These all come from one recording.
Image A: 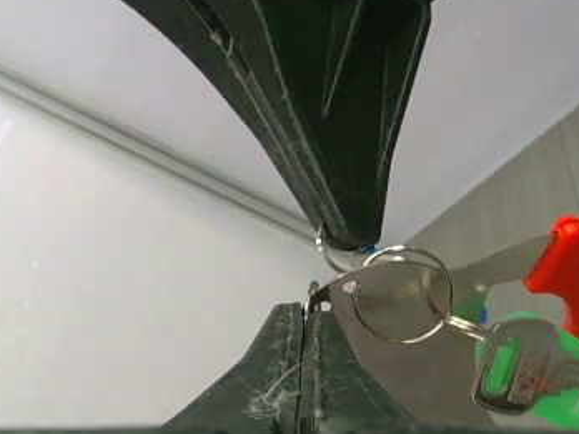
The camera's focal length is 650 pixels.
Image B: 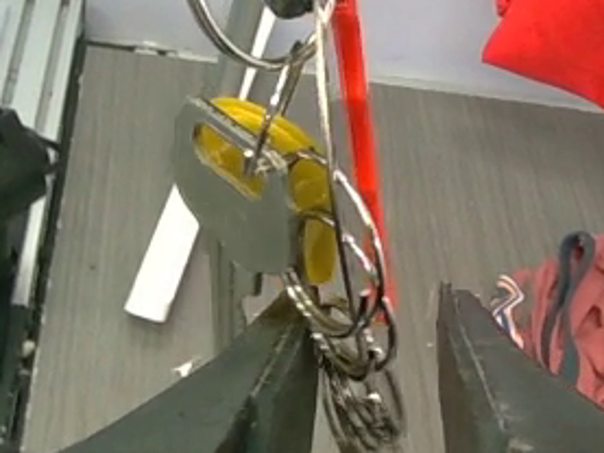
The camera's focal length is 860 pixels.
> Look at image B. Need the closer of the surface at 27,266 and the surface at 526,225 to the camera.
That would be the surface at 27,266.
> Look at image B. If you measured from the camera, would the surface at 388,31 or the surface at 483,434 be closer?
The closer one is the surface at 483,434.
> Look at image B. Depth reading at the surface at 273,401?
10 cm, roughly.
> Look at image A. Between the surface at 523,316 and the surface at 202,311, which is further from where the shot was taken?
The more distant is the surface at 202,311.
